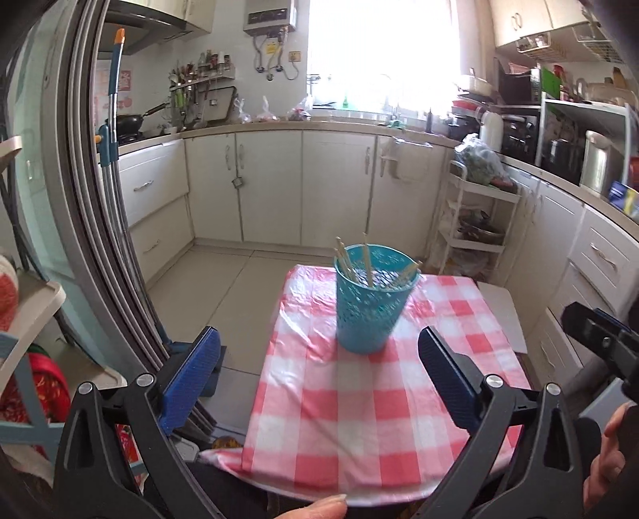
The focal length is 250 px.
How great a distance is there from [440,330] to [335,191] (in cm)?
95.8

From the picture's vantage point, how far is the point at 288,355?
39.7 cm

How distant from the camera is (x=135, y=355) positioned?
31.7cm

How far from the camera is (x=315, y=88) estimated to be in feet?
4.74

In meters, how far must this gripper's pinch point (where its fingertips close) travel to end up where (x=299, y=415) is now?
0.26

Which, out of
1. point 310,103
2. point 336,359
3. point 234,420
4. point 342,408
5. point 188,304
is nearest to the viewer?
point 342,408

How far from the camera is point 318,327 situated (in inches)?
18.00

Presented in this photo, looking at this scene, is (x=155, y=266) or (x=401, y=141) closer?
(x=401, y=141)

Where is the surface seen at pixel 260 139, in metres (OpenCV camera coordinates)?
(-0.297, -0.619, 1.146)

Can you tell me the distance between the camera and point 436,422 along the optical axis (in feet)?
0.91

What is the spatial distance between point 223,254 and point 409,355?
4.356 feet

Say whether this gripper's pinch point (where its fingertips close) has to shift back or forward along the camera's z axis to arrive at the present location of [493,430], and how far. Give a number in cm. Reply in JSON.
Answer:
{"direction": "back", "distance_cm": 8.9}

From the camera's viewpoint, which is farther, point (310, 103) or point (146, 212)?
point (310, 103)

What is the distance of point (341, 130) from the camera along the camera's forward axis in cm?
108.3

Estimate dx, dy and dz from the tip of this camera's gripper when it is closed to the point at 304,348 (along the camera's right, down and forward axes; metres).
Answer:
(-0.022, 0.123, 0.282)

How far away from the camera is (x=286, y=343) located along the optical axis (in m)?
0.42

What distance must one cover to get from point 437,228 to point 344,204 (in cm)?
51.3

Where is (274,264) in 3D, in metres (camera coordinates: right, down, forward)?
(-0.246, 0.030, 1.398)

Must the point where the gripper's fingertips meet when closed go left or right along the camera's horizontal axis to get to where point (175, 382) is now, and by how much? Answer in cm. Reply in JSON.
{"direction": "left", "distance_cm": 5.0}

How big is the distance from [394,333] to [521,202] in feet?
3.34

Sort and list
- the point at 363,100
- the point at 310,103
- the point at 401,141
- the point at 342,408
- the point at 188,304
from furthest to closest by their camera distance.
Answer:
the point at 363,100
the point at 310,103
the point at 188,304
the point at 401,141
the point at 342,408

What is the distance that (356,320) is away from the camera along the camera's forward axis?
1.186 ft

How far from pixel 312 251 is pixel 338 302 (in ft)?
3.56

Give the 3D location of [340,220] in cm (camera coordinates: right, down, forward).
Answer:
(12.4, -21.4, 133.0)

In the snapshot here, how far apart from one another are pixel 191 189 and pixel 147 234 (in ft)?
1.39

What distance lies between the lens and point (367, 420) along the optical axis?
295mm

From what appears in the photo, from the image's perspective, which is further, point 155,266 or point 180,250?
point 180,250
